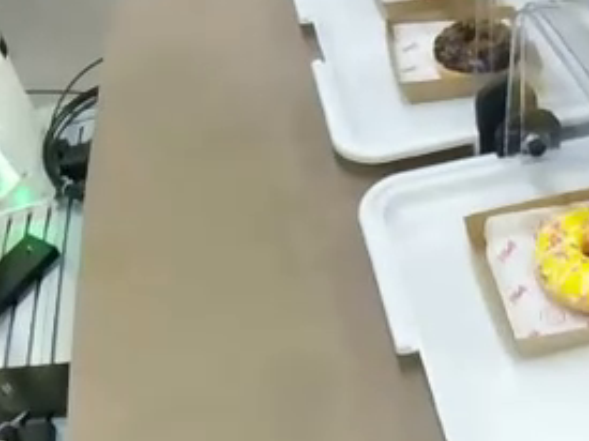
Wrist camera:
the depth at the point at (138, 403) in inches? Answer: 22.5 inches
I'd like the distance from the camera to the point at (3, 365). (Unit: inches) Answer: 32.4 inches
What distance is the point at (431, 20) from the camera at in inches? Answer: 33.3 inches
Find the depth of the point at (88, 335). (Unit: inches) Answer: 24.9 inches
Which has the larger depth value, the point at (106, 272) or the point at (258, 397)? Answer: The point at (106, 272)
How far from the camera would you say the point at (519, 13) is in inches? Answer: 20.9 inches
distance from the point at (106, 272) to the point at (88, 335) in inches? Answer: 2.7 inches
